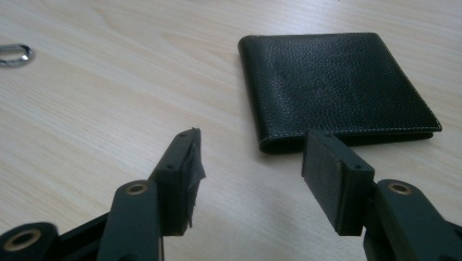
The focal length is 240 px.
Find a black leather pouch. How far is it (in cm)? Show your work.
Location: (328, 83)
Edges: (249, 96), (407, 80)
Size in pixels = √((407 − 249)² + (96 − 80)²) = 159 px
Physical size ≈ 10.6 cm
Depth = focal length × physical size / size in pixels = 240 × 10.6 / 159 = 16.0 cm
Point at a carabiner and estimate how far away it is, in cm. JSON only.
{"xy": [13, 48], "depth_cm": 19.7}
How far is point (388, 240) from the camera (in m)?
0.060
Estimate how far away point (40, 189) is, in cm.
13.1
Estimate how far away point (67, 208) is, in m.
0.126
